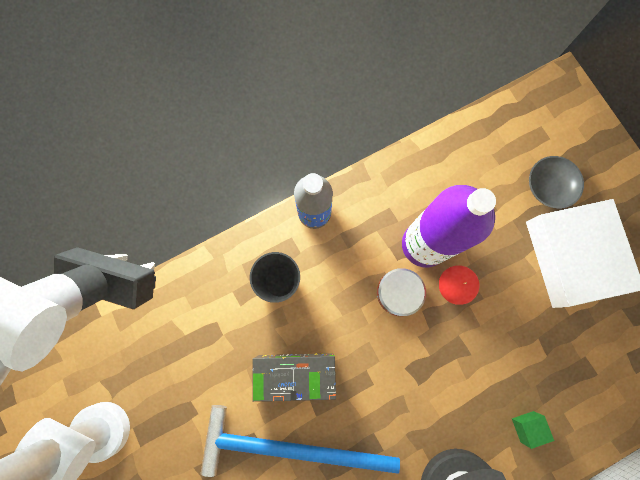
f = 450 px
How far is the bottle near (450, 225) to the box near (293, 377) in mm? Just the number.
351

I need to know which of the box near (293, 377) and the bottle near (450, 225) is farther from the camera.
box

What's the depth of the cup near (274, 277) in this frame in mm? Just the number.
837

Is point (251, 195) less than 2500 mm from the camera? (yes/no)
Yes

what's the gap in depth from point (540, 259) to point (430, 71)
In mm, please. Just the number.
1080

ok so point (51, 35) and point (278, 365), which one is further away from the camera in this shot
point (51, 35)

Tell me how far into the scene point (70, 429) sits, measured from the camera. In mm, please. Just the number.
660

